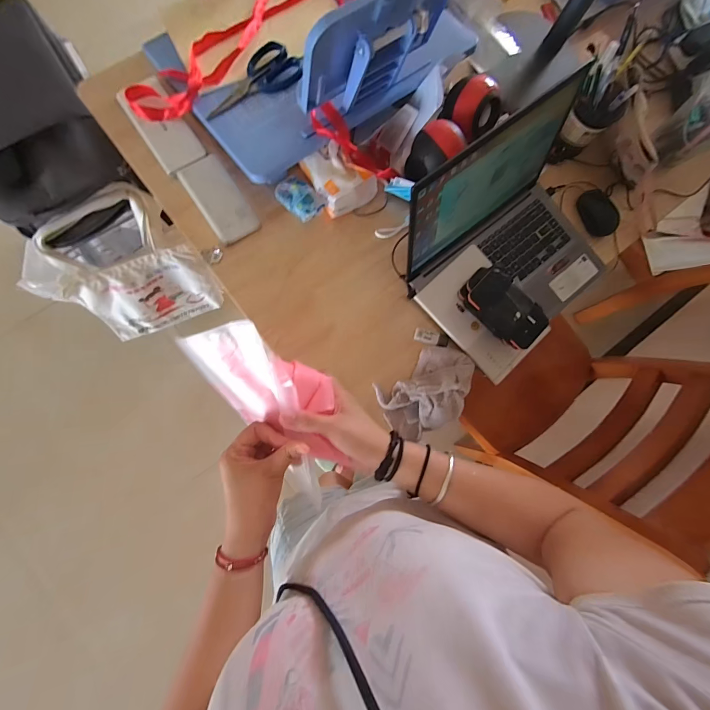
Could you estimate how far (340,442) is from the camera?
1.163 feet

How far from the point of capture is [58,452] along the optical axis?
3.691 feet

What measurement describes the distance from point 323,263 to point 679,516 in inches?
29.34

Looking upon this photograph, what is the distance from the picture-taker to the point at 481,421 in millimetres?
1269

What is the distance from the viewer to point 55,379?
1051 mm

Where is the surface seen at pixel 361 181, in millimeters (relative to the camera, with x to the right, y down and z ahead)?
(13, -282, 551)

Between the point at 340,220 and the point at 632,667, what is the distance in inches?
24.28

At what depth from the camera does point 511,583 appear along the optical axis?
8.86 inches

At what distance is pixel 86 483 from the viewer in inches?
47.34

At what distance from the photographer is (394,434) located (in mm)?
371

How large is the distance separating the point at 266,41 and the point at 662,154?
2.602ft

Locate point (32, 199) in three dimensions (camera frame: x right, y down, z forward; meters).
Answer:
(-0.603, -0.292, 0.662)

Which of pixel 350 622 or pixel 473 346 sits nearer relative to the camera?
pixel 350 622

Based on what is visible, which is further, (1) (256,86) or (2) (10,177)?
(2) (10,177)

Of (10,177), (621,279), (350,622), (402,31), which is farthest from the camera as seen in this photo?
(621,279)

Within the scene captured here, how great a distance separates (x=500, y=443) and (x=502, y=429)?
52mm

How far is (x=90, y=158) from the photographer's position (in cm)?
67.1

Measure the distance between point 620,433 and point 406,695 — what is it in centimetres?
83.4

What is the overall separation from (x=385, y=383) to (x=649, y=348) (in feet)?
4.821

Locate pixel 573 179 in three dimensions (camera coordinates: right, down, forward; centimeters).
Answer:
(43.4, -34.9, 65.7)

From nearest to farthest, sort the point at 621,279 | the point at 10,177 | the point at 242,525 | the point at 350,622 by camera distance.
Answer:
the point at 350,622 → the point at 242,525 → the point at 10,177 → the point at 621,279

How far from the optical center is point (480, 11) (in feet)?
2.166

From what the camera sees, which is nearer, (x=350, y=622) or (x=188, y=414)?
(x=350, y=622)
